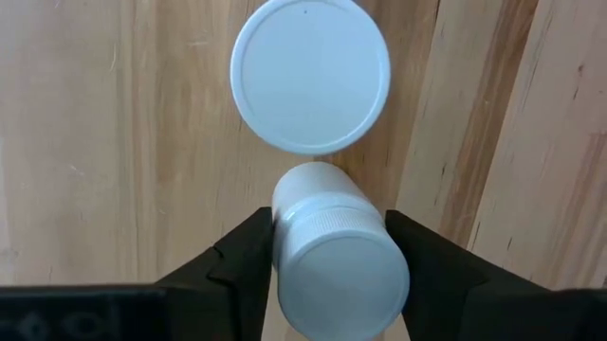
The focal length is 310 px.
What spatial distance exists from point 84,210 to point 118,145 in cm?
3.5

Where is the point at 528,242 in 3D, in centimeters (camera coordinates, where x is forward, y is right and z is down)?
(16.3, 12.0, 3.7)

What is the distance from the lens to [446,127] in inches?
5.68

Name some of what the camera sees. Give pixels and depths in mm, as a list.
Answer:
- end white bottle (337, 260): 77 mm

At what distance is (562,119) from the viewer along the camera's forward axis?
14.8cm

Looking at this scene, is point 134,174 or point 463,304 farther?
point 134,174

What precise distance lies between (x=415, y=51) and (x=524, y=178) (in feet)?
0.283

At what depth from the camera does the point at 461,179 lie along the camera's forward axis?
15.1 centimetres

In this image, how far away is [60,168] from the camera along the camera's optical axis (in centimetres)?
13.4

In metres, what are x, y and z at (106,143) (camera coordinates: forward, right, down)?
(0.134, -0.087, -0.013)

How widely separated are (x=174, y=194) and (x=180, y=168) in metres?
0.013

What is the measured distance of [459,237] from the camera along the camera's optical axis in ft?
0.521

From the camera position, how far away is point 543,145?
0.494 ft

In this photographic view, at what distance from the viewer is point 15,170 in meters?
0.133

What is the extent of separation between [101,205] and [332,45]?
131 mm

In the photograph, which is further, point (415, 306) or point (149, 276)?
point (149, 276)

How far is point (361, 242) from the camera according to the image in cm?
7.6
